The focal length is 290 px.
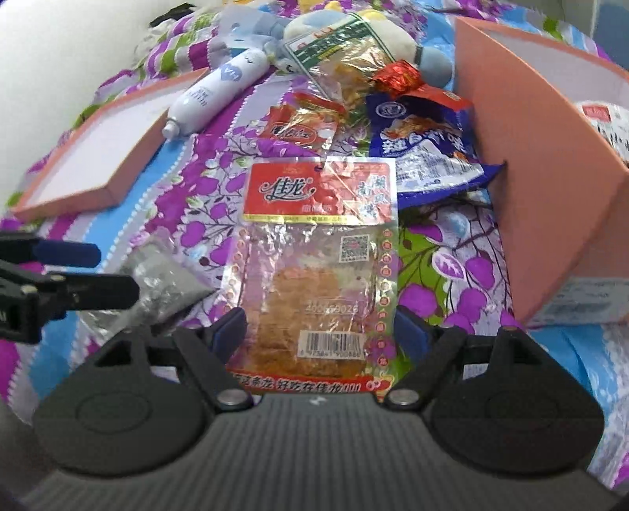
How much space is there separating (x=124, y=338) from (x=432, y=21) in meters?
0.69

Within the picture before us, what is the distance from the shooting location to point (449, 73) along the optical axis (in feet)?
0.99

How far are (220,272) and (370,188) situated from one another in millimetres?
122

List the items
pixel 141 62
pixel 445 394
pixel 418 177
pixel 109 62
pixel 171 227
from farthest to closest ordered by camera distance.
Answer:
pixel 109 62, pixel 141 62, pixel 171 227, pixel 418 177, pixel 445 394

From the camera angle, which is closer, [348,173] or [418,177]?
[348,173]

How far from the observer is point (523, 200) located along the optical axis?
0.477ft

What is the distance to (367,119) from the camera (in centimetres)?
29.5

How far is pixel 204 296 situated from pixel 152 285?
0.122 ft

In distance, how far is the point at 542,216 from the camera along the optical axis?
4.77 inches

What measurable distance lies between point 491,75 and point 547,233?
14.9cm

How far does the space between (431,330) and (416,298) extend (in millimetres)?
70

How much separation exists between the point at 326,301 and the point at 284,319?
2.4 cm

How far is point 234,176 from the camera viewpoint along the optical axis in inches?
10.71

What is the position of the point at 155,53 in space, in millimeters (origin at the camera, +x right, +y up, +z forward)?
(-485, 565, 625)

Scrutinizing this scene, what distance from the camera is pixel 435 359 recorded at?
72mm

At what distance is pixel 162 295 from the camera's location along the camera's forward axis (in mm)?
170

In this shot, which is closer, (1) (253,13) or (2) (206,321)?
(2) (206,321)

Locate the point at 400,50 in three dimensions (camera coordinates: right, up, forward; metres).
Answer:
(0.096, 0.231, 0.284)

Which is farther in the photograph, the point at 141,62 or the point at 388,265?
the point at 141,62

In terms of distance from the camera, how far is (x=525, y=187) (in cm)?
14.3

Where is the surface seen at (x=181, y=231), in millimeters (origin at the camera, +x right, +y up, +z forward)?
(-120, 11, 233)

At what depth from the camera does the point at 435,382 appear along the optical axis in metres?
0.06

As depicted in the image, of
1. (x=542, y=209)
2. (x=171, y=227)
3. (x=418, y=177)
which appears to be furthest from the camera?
(x=171, y=227)
